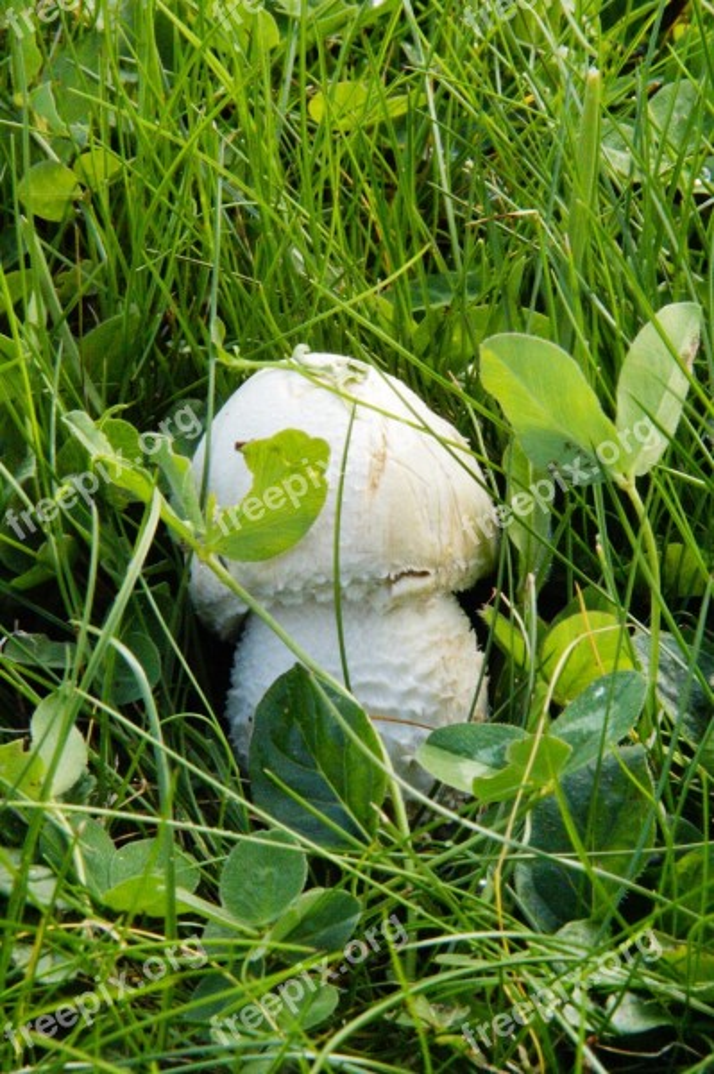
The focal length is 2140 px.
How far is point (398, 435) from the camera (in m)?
0.419
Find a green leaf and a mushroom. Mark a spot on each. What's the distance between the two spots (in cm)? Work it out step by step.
Green leaf: pixel (315, 761), depth ≈ 39.8 cm
Mushroom: pixel (374, 546), depth ≈ 41.0 cm
Offset across the image ≈ 4.1 cm
Depth offset = 41.0 - 39.8 = 1.2 cm
Straight-line distance = √(offset across the image² + depth offset²) = √(4.1² + 1.2²) = 4.3 cm
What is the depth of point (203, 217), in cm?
49.0
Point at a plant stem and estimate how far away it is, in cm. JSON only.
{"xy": [654, 602], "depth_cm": 39.0}
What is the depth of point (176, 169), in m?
0.481
